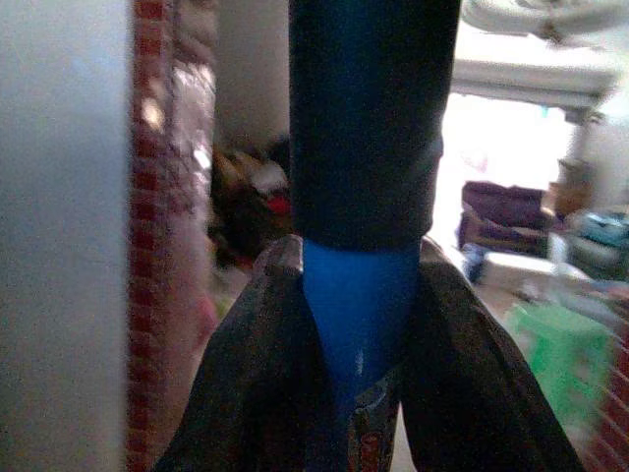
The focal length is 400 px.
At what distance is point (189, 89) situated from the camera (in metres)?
0.653

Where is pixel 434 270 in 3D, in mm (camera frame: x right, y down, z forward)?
(21, 7, 71)

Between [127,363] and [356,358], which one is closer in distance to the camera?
[356,358]

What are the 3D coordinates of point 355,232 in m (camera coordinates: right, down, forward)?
(0.006, 0.000, 0.060)

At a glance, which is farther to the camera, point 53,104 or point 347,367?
point 53,104

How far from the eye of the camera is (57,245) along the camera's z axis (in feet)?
2.167

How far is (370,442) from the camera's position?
0.075 m

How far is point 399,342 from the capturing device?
0.230ft

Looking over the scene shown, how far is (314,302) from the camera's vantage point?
0.221 ft

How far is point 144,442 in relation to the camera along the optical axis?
712mm

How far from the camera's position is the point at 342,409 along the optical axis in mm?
73

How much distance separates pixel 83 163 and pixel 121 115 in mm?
99

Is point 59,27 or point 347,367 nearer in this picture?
point 347,367

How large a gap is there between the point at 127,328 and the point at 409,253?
0.705 metres

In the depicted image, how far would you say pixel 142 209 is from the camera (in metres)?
0.626

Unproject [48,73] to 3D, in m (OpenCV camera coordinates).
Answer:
(-0.394, -0.233, 0.601)

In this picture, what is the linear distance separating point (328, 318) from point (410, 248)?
1.7 centimetres

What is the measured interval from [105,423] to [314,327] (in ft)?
2.703

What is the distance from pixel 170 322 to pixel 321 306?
2.276 ft

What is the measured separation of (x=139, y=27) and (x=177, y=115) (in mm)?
126

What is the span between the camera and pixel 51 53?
23.37 inches
